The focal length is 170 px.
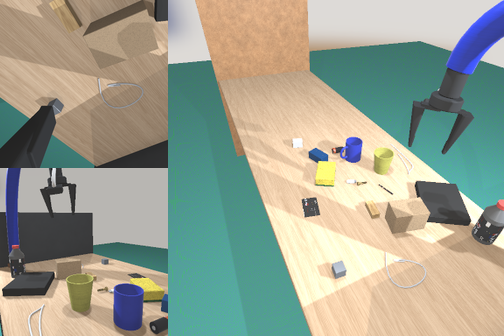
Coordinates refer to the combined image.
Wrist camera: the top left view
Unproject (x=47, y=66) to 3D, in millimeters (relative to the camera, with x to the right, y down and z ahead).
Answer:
(-89, -44, 438)

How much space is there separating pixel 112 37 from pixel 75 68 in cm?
16.3

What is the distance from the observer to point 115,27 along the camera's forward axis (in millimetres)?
269

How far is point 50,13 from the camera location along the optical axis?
36.1 centimetres

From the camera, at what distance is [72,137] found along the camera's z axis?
23.03 inches

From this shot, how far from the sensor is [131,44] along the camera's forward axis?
0.279 meters

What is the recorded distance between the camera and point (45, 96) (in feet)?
1.634

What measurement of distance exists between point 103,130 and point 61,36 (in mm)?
310

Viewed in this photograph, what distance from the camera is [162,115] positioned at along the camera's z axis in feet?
1.495

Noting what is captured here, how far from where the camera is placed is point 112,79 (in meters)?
0.421

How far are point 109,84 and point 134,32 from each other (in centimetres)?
18.2

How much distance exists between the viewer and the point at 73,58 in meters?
0.410

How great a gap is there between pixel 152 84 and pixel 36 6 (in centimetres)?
30.7

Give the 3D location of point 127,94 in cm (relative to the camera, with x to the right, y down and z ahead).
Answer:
(11.2, 2.7, 43.9)
